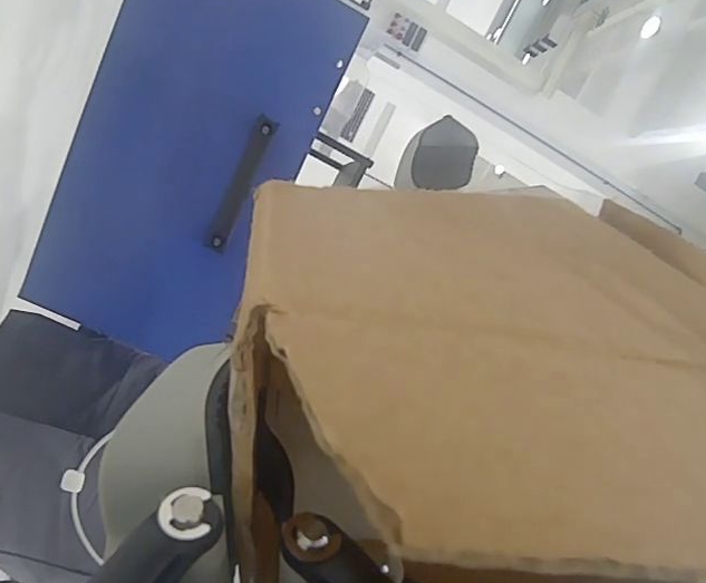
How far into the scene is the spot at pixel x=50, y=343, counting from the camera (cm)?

Somewhere near 75.9 centimeters.

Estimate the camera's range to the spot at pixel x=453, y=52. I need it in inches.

It's about 239.4 inches away.

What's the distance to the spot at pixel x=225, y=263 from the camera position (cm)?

Roughly 57.5 centimeters.

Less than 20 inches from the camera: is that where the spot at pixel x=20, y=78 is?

yep

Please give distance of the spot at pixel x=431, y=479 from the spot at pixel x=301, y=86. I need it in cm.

Estimated: 55.9 centimeters.

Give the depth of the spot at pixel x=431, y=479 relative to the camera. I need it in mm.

About 70 millimeters.

